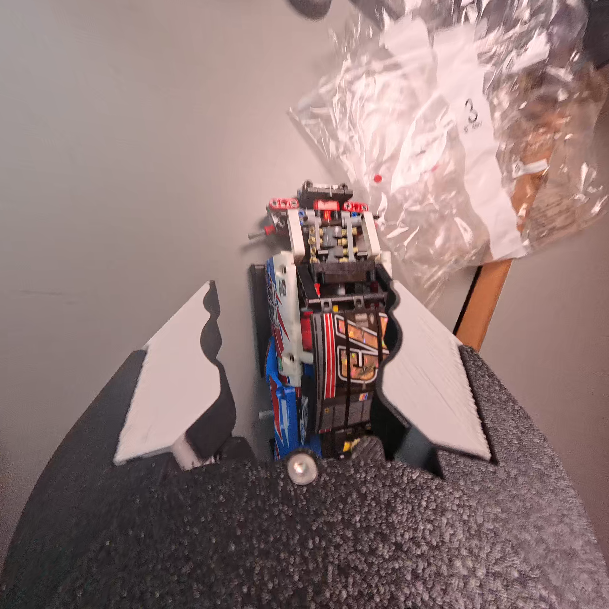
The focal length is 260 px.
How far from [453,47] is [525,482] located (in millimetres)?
334

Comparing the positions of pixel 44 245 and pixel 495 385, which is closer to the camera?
pixel 495 385

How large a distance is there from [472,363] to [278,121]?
0.817ft

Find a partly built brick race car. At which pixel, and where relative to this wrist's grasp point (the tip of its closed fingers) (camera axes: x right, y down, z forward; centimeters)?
[329, 330], offset (1.7, 3.2, 1.9)

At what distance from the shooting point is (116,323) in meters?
0.190

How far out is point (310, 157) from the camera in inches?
9.41

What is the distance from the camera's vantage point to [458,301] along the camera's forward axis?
0.287m

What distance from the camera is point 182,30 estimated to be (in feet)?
0.682

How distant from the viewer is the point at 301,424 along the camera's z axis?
183 mm

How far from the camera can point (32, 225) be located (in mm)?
176

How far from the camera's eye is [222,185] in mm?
215

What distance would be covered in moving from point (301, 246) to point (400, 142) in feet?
0.487

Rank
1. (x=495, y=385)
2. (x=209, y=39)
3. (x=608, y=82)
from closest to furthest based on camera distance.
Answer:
(x=495, y=385) < (x=209, y=39) < (x=608, y=82)

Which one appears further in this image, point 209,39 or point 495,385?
point 209,39

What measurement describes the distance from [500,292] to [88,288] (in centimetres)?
37.2

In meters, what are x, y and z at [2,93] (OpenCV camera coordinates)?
(-0.204, -0.143, 0.173)

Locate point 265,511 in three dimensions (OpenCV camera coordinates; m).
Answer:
(-0.007, 0.037, 0.046)

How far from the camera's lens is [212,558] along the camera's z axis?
4.1 cm
